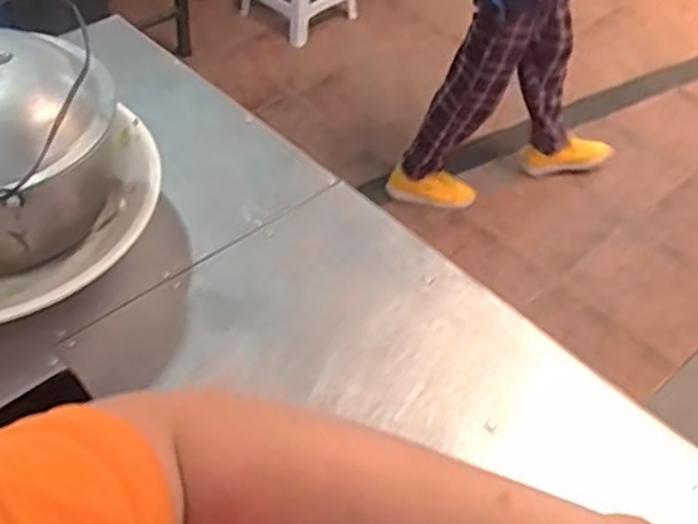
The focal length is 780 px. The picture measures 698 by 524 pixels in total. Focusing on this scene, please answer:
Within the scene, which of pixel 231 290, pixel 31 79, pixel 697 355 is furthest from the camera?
pixel 697 355

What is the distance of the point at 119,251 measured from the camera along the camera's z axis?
581 millimetres

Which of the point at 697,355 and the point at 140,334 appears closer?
the point at 140,334

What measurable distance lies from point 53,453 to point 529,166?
259.0 centimetres

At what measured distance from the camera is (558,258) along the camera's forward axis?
8.349ft

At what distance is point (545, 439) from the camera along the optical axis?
0.57 m

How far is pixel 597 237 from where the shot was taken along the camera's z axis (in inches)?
103.14

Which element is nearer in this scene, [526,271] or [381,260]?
[381,260]

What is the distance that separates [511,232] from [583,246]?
22.7 centimetres

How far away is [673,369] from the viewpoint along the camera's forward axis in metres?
2.29

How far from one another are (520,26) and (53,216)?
5.695ft

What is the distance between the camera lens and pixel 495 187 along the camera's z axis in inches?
106.38

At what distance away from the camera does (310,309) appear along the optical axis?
635 mm

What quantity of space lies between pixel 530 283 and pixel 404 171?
0.55 m

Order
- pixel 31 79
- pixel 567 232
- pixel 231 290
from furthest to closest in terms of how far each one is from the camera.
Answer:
pixel 567 232, pixel 231 290, pixel 31 79

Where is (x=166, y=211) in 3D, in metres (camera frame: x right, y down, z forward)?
(-0.158, -0.044, 0.664)

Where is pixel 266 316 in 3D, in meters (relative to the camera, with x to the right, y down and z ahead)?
(-0.067, 0.044, 0.630)

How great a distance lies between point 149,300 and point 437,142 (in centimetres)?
187.9

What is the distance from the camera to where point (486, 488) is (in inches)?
14.62

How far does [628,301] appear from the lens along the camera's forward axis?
2453mm

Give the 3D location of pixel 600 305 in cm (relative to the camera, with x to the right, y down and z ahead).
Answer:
(76.3, 13.1, 244.2)

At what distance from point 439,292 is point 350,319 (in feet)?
0.26

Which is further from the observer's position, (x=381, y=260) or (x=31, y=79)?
(x=381, y=260)
